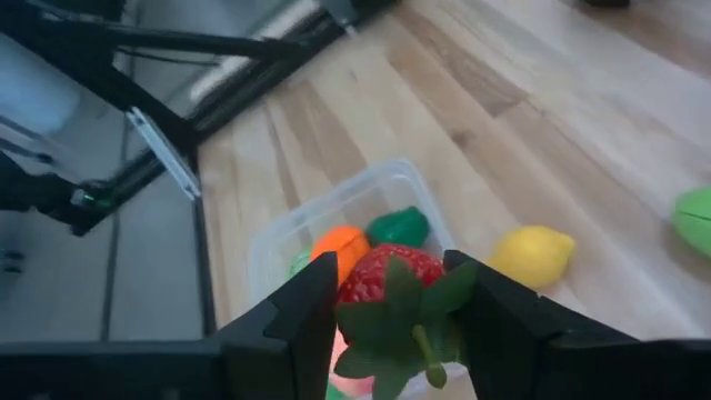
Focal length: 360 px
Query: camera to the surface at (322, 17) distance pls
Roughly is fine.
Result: approx. 55 cm
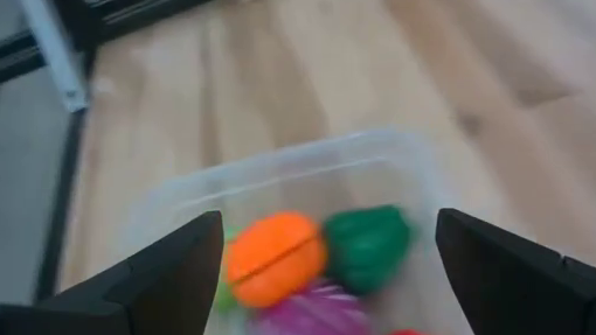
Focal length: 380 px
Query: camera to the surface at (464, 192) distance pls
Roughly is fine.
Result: approx. 24 cm
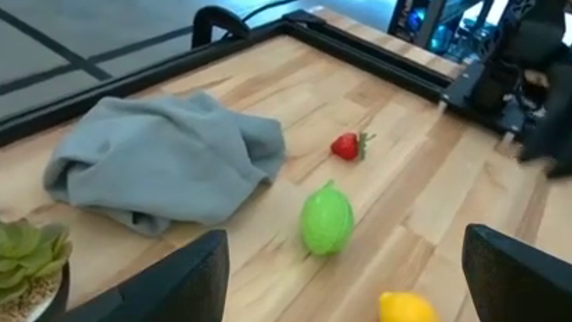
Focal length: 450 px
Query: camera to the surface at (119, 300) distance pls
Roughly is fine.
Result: approx. 7 cm
